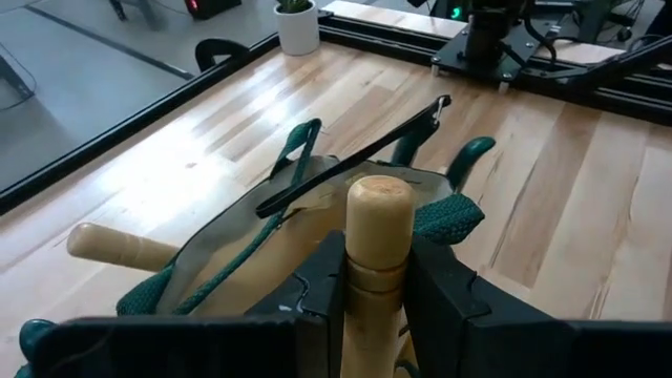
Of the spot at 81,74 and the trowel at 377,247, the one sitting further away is the spot at 81,74.
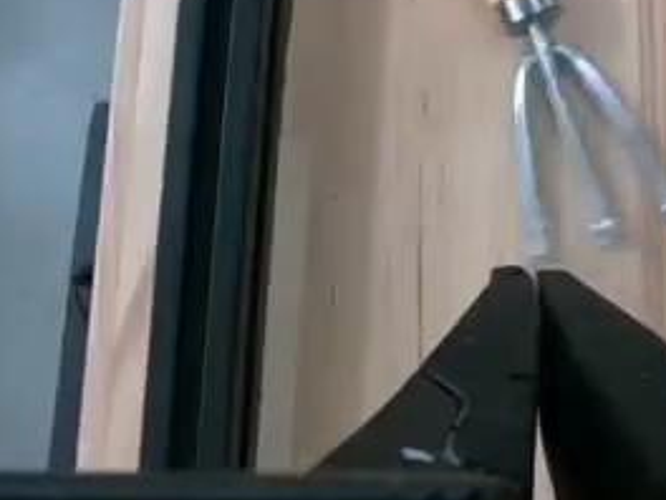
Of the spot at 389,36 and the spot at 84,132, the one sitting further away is the spot at 84,132.
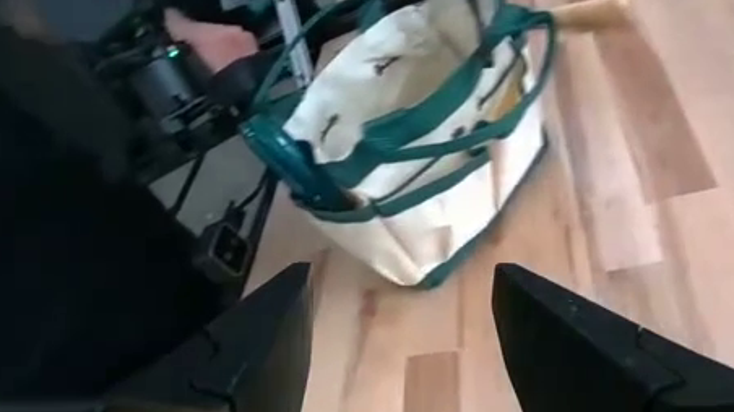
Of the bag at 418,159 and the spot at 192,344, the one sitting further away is the bag at 418,159.
